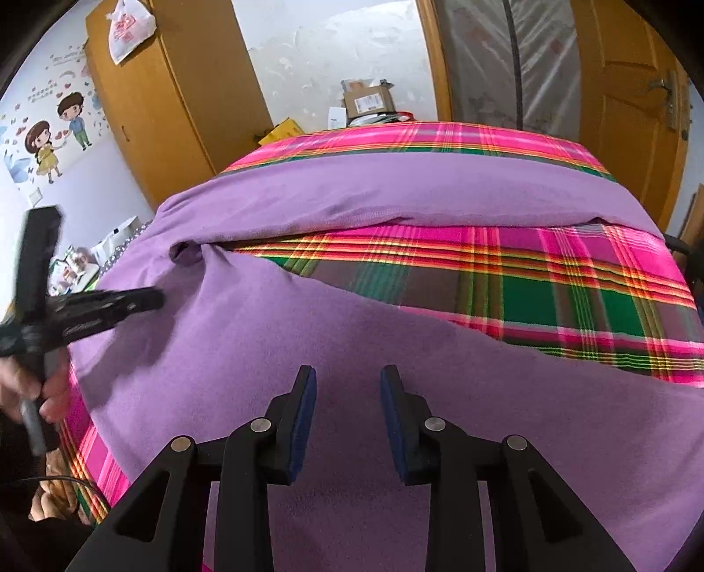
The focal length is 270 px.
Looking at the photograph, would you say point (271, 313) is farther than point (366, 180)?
No

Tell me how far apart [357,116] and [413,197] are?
3.711 feet

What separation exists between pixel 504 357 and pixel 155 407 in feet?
0.73

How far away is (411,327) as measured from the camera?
140mm

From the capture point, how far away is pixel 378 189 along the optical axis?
0.26 meters

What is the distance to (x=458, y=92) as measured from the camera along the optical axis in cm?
107.4

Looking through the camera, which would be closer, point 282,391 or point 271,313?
point 282,391

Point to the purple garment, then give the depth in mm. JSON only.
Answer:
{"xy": [273, 334], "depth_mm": 162}

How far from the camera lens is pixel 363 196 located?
248mm

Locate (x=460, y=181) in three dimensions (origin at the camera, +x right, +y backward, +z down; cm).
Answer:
(11.0, -24.1, -12.3)

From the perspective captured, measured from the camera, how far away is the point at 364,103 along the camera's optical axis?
100.7 centimetres

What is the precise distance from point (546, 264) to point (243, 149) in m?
1.49

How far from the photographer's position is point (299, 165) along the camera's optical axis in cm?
35.9

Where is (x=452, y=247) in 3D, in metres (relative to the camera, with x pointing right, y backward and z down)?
(0.075, -0.189, -0.040)

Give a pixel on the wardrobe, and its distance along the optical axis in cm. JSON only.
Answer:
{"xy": [175, 115], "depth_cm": 80.6}

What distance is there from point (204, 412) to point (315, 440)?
0.245 ft

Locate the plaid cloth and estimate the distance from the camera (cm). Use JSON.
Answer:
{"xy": [549, 290], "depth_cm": 14.4}

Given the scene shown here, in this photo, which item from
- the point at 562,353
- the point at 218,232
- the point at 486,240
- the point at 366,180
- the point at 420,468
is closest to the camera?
the point at 420,468

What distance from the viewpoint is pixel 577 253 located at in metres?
0.16

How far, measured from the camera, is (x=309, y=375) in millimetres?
111
